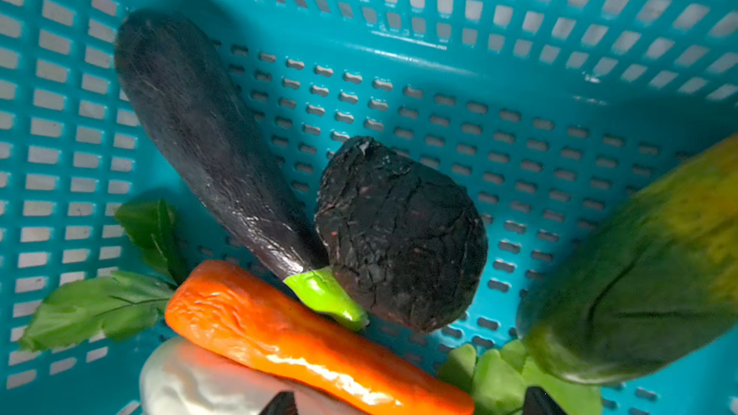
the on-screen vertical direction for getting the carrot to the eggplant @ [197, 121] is up
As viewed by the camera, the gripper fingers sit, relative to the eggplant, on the right.
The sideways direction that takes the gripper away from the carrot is right.
